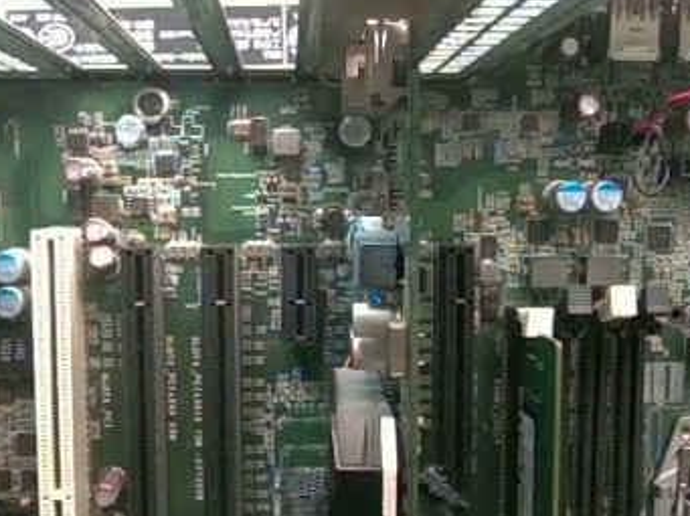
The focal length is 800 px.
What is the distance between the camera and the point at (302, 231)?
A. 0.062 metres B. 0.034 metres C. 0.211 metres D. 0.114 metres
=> C
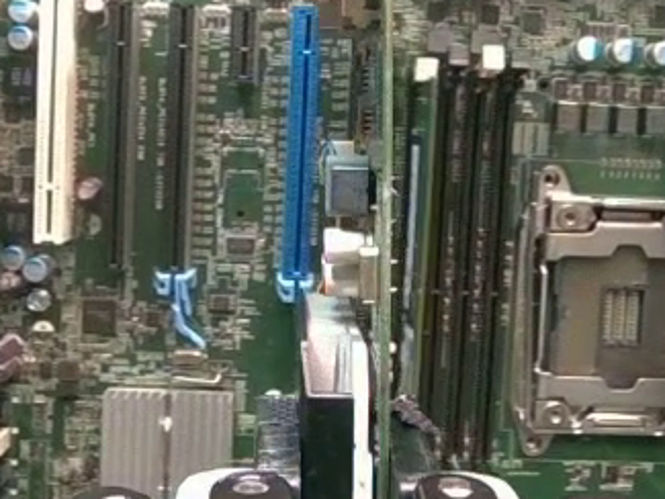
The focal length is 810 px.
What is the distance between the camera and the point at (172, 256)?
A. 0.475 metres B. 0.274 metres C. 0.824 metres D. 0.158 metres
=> B
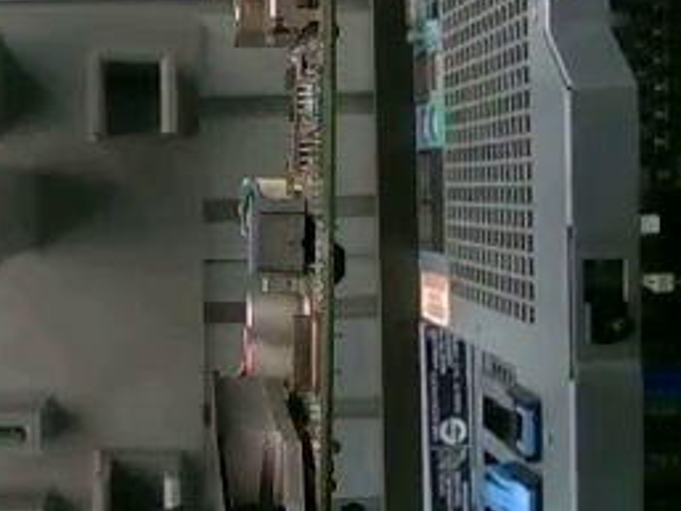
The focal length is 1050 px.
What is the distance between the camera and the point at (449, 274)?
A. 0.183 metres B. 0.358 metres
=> B
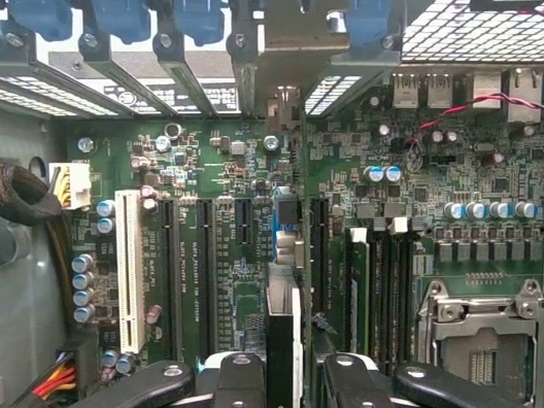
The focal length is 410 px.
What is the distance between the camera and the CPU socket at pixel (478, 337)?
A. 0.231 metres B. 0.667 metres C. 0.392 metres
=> A
